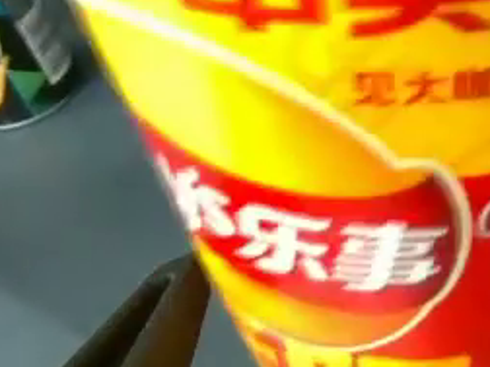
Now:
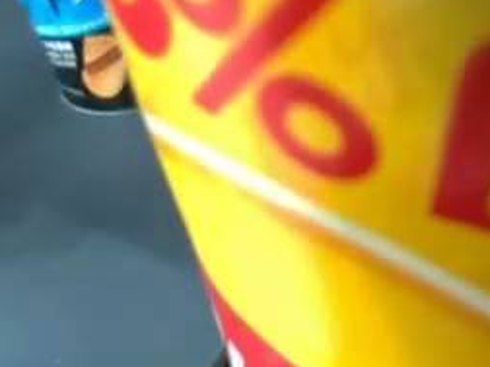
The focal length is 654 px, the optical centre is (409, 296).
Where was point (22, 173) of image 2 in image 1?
out of view
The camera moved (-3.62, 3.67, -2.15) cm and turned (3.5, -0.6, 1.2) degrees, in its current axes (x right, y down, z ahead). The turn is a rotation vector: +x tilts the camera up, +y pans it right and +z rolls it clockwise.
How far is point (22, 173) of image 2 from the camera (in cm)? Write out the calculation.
In image 1: out of view, so can't triangulate
Depth: about 32.3 cm
